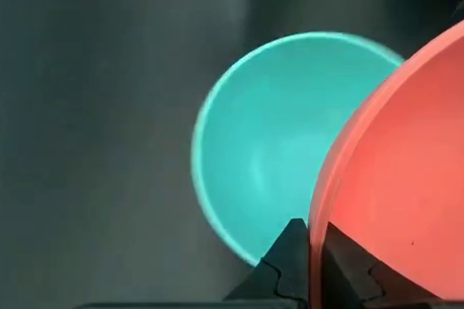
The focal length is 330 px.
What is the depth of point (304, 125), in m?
0.236
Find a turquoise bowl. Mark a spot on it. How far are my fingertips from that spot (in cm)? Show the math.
Where the fingertips would meet: at (310, 236), depth ≈ 11.0 cm
Turquoise bowl: at (285, 96), depth ≈ 22.1 cm
Forward = object depth - fingertip depth = 22.1 - 11.0 = 11.1 cm
Right of the fingertips ≈ -0.7 cm
Down from the fingertips ≈ -7.5 cm
Total distance = √(forward² + right² + down²) = √(11.1² + (-0.7)² + (-7.5)²) = 13.4 cm
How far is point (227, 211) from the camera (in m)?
0.203
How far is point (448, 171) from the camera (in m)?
0.129
